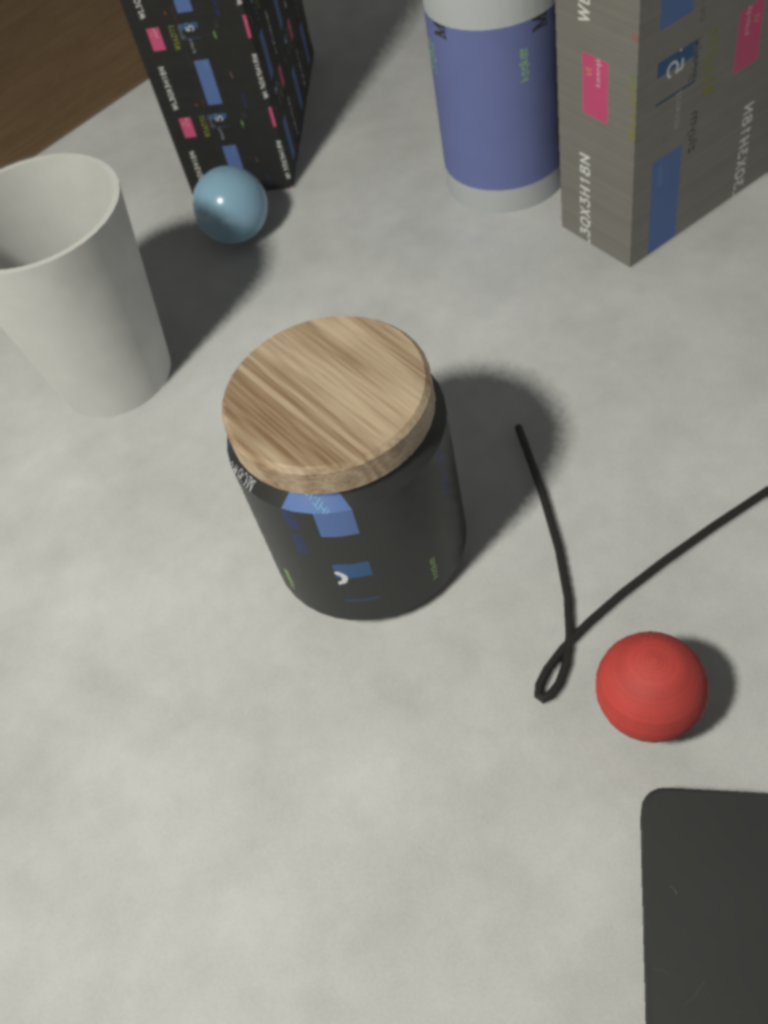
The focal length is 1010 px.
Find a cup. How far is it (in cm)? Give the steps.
Location: (80, 288)
Opposite edges: (32, 158), (107, 416)
Span in pixels = √((107 - 32)² + (416 - 158)²) = 269 px
Physical span ≈ 12.8 cm
Depth = focal length · physical span / span in pixels = 1010 · 12.8 / 269 = 48.1 cm
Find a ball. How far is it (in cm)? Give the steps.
Location: (652, 687)
Opposite edges: (595, 687), (708, 687)
Span in pixels = 708 - 595 = 113 px
Physical span ≈ 3.9 cm
Depth = focal length · physical span / span in pixels = 1010 · 3.9 / 113 = 34.9 cm
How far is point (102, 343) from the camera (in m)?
0.479
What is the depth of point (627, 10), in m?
0.421
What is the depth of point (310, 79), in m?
0.686
